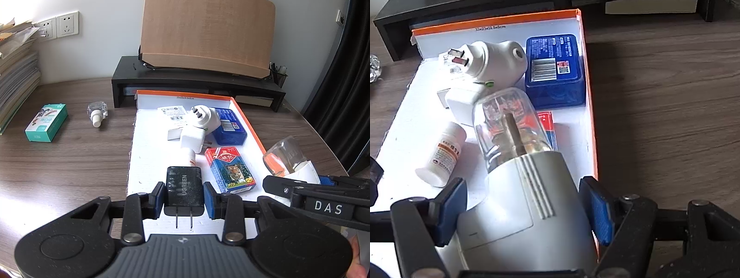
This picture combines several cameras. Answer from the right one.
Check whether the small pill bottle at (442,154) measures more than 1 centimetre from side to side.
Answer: Yes
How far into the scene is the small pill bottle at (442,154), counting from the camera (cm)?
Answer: 27.5
